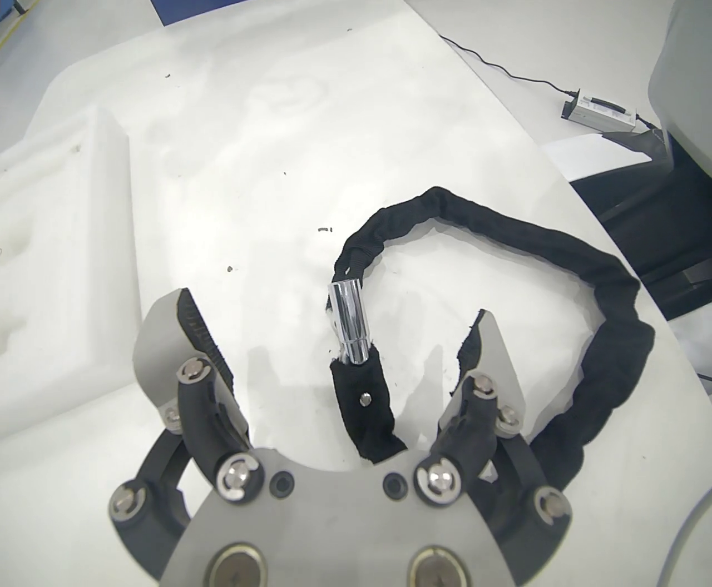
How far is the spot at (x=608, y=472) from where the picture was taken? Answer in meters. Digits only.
0.132
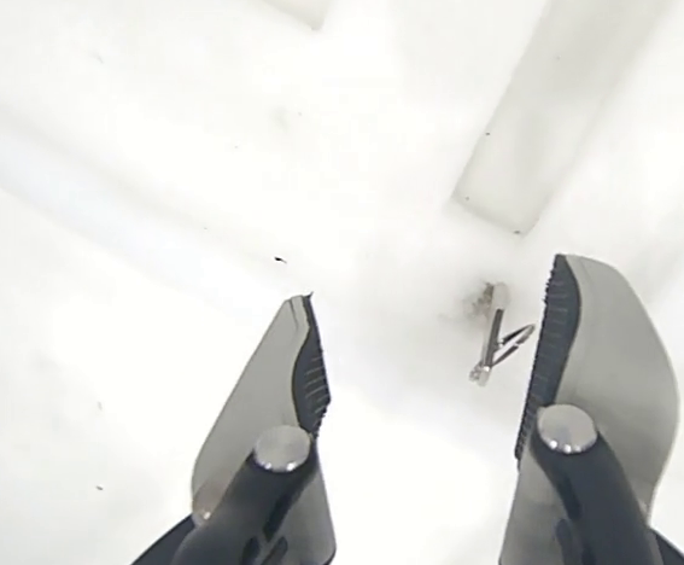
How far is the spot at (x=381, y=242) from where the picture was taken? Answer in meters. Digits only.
0.159
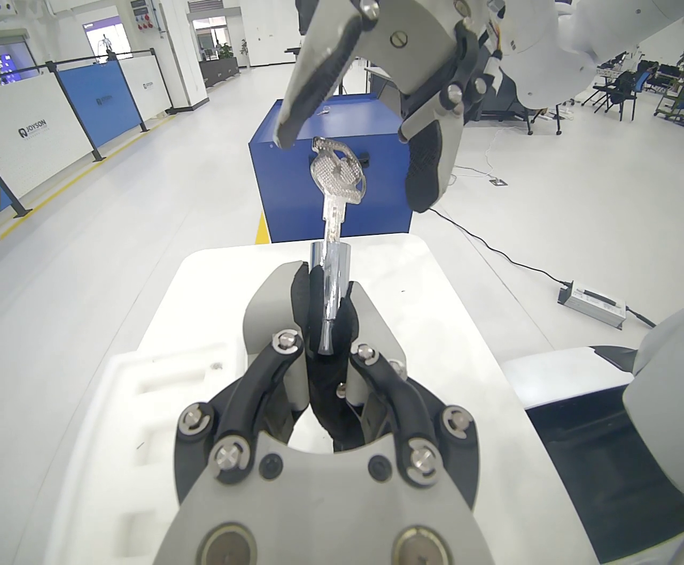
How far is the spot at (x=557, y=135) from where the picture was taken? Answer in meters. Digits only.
3.086
